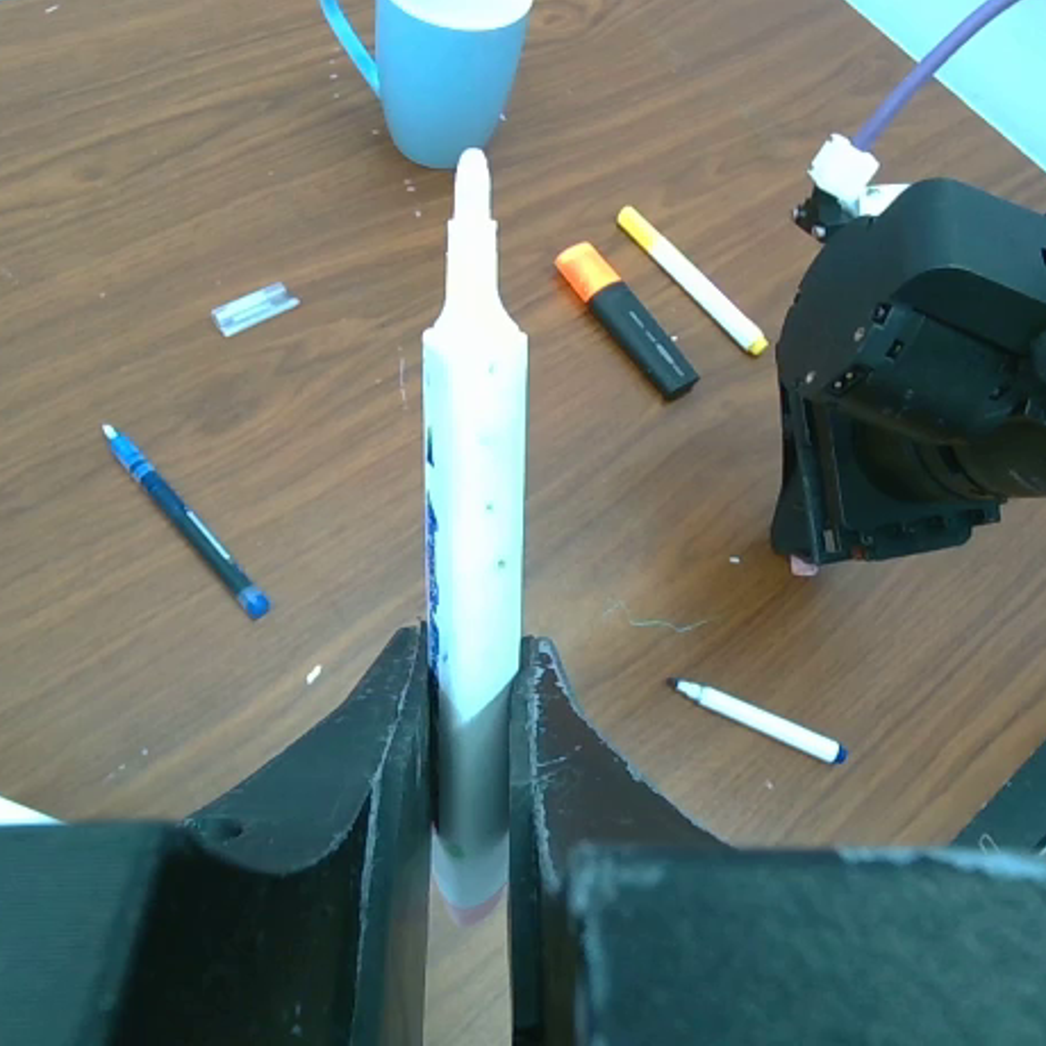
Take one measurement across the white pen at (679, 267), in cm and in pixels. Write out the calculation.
Physical size: about 12.3 cm
Opposite edges: (622, 209), (763, 351)
Apparent size = sqrt((763 - 622)^2 + (351 - 209)^2) = 200 px
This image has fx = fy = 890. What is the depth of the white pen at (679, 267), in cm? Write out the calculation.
Distance from the camera = focal length * physical size / apparent size = 890 * 12.3 / 200 = 54.7 cm
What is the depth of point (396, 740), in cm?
9.9
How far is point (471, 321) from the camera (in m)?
0.099
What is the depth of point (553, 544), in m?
0.435
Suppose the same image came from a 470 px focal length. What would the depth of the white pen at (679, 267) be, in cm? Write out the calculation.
Distance from the camera = focal length * physical size / apparent size = 470 * 12.3 / 200 = 28.9 cm
